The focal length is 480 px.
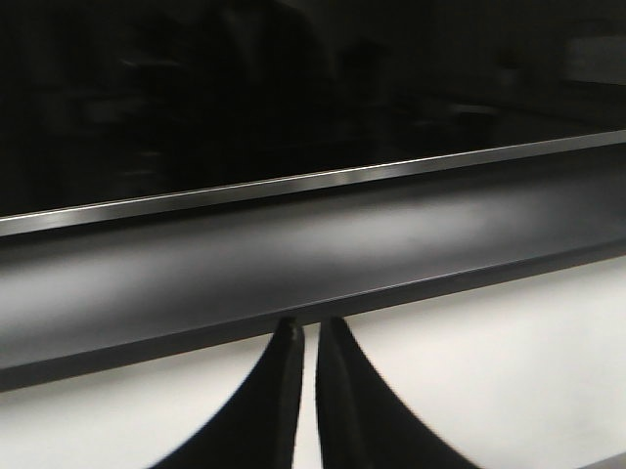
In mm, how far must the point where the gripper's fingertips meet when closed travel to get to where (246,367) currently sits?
380

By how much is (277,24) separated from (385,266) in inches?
8.87

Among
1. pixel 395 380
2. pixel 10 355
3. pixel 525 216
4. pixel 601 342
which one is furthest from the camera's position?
pixel 601 342

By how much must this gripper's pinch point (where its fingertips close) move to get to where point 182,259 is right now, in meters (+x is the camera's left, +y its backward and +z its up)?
(0.108, -0.283, -0.004)

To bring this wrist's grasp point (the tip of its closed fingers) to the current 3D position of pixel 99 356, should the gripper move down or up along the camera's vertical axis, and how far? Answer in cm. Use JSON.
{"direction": "down", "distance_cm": 7.4}

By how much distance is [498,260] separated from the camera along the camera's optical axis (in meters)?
0.457

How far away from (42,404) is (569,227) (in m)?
0.515

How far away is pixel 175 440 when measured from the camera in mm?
462

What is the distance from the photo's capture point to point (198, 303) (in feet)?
1.292

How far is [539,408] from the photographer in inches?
22.94

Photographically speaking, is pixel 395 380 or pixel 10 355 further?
pixel 395 380

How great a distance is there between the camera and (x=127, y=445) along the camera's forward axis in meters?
0.449

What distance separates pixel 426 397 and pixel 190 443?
51.9cm

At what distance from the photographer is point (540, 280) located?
1.801ft

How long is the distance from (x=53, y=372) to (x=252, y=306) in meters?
0.154

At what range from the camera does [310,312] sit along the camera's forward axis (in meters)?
0.410

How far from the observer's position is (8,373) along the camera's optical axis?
13.92 inches

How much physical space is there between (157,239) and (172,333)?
0.077 meters

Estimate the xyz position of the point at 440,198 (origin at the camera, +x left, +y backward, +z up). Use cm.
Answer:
(-12.0, -45.6, 1.5)

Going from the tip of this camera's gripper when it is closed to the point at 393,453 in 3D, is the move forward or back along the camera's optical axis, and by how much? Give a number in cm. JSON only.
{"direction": "back", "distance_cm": 5.2}

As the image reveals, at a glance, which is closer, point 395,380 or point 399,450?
point 399,450

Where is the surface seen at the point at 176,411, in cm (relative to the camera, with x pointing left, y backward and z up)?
(12.9, -45.7, -18.5)

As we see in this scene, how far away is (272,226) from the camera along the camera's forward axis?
0.421m

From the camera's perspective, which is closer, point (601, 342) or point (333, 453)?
point (333, 453)

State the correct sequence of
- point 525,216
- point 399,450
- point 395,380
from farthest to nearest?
point 395,380 > point 525,216 > point 399,450

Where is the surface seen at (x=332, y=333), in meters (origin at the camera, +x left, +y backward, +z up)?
(-0.004, -0.101, -0.025)

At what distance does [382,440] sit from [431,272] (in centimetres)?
38.7
